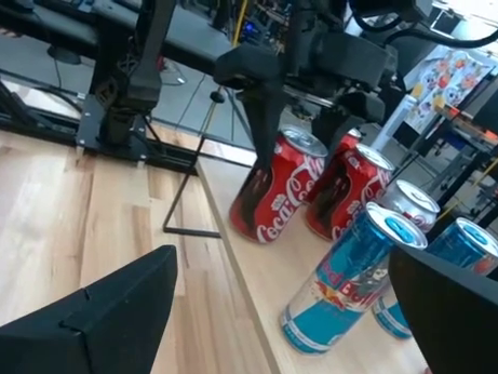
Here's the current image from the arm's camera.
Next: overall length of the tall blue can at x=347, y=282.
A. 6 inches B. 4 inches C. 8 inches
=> A. 6 inches
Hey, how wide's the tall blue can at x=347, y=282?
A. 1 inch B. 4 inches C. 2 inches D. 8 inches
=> C. 2 inches
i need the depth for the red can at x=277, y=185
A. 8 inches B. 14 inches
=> B. 14 inches
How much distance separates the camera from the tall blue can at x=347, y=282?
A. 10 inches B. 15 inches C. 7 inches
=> A. 10 inches
